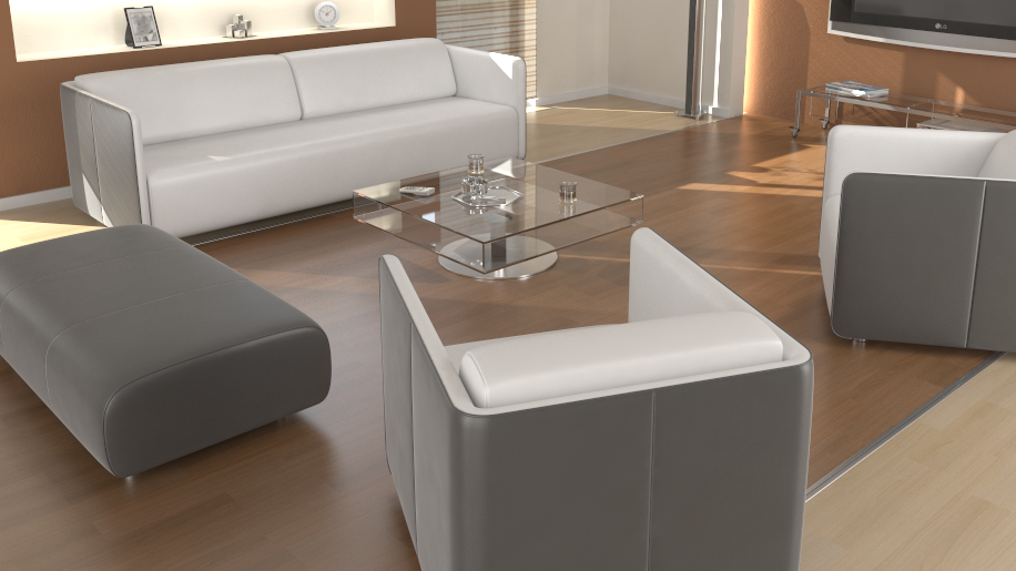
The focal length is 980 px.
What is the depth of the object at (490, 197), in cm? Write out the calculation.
Opposite edges: (452, 197), (521, 196)
Actual size ≈ 29.5 cm
Size in the image = √((521 − 452)² + (197 − 196)²) = 69 px
Distance from the camera = focal length × actual size / size in the image = 980 × 29.5 / 69 = 419.0 cm
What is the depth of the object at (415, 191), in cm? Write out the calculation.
Opposite edges: (399, 190), (435, 191)
Actual size ≈ 15.5 cm
Size in the image = √((435 − 399)² + (191 − 190)²) = 36 px
Distance from the camera = focal length × actual size / size in the image = 980 × 15.5 / 36 = 421.9 cm
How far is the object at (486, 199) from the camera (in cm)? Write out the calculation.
Opposite edges: (471, 201), (507, 198)
Actual size ≈ 15.2 cm
Size in the image = √((507 − 471)² + (201 − 198)²) = 36 px
Distance from the camera = focal length × actual size / size in the image = 980 × 15.2 / 36 = 413.8 cm
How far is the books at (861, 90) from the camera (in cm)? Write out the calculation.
Opposite edges: (826, 86), (888, 94)
Actual size ≈ 41.0 cm
Size in the image = √((888 − 826)² + (94 − 86)²) = 63 px
Distance from the camera = focal length × actual size / size in the image = 980 × 41.0 / 63 = 637.8 cm
